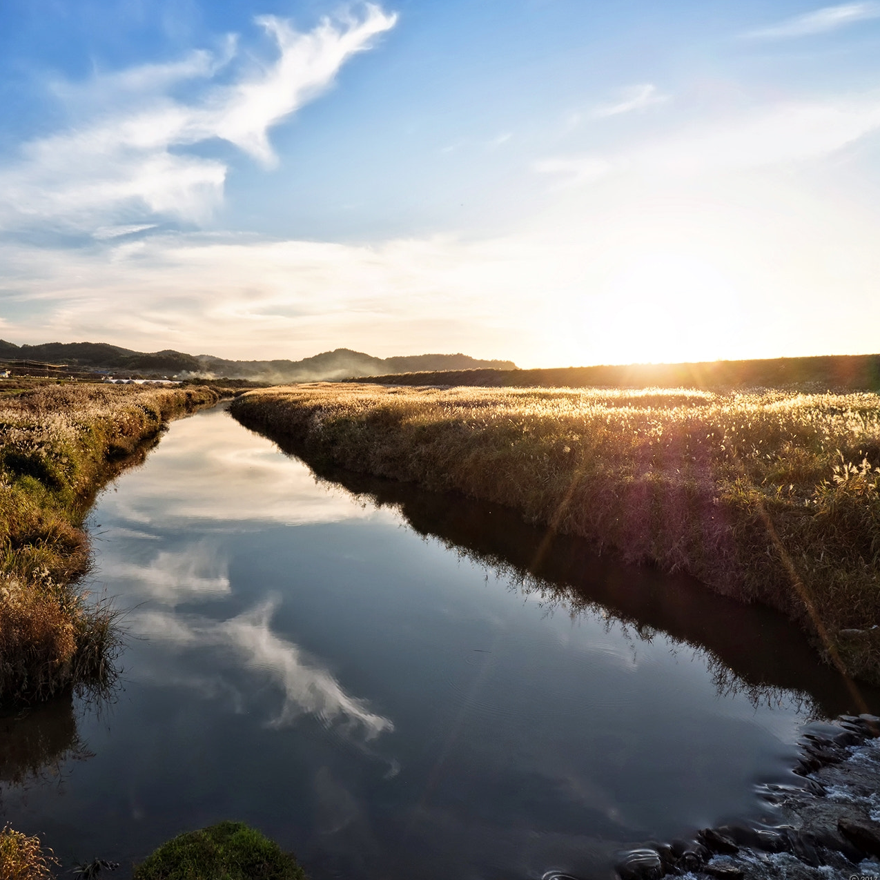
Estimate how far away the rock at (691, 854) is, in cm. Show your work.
Edge pixels: (672, 852), (710, 852)
Real size ≈ 34.0 cm
Apparent size = 710 − 672 = 38 px
Focal length ≈ 550 px
Distance from the camera = focal length × real size ÷ apparent size = 550 × 34.0 ÷ 38 = 492.1 cm
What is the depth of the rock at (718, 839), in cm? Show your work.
Edge pixels: (698, 832), (737, 852)
Real size ≈ 39.9 cm
Apparent size = √((737 − 698)² + (852 − 832)²) = 44 px
Distance from the camera = focal length × real size ÷ apparent size = 550 × 39.9 ÷ 44 = 498.8 cm
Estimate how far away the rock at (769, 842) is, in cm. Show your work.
Edge pixels: (755, 843), (790, 844)
Real size ≈ 31.3 cm
Apparent size = √((790 − 755)² + (844 − 843)²) = 35 px
Distance from the camera = focal length × real size ÷ apparent size = 550 × 31.3 ÷ 35 = 491.9 cm
